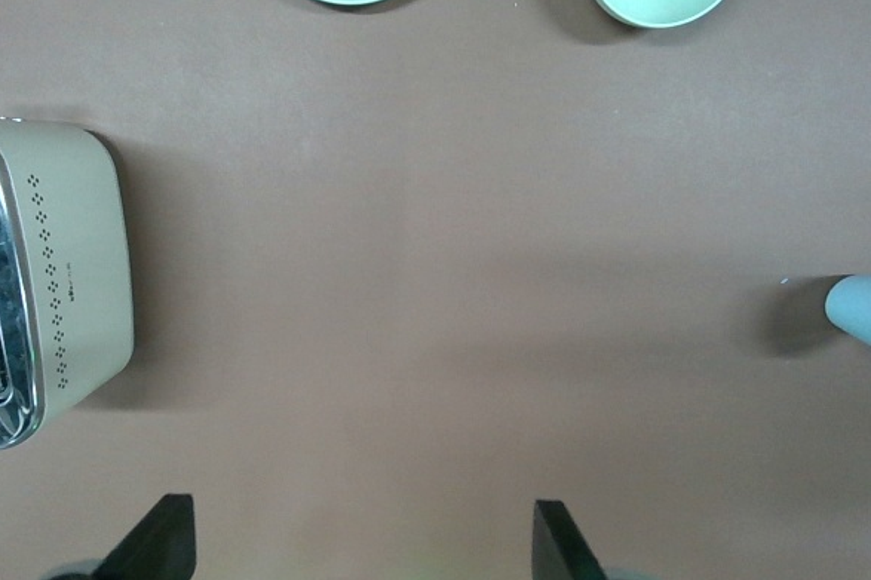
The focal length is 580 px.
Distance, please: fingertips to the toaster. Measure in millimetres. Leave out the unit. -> 371
